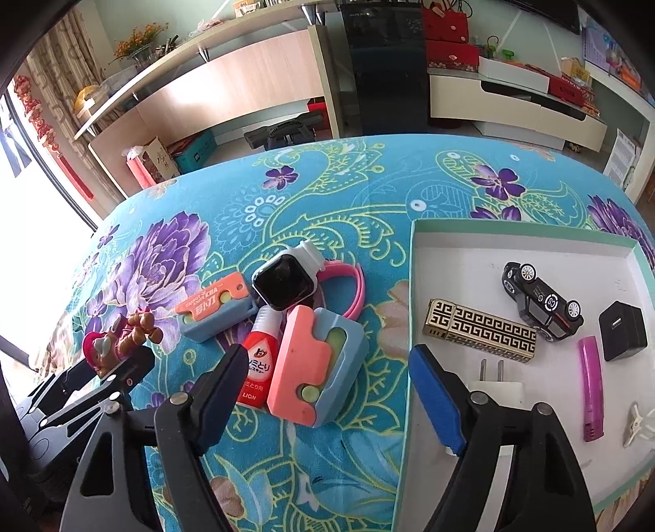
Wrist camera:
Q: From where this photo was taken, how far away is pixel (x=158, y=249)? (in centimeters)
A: approximately 26.4 centimeters
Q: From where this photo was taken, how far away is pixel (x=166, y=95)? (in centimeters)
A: approximately 92.0 centimeters
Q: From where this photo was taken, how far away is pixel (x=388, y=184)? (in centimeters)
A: approximately 23.0 centimeters
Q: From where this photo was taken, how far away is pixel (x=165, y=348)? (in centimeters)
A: approximately 18.6 centimeters
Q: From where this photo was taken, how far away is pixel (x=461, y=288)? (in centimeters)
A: approximately 16.3 centimeters
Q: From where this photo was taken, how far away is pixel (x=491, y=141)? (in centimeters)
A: approximately 24.4 centimeters
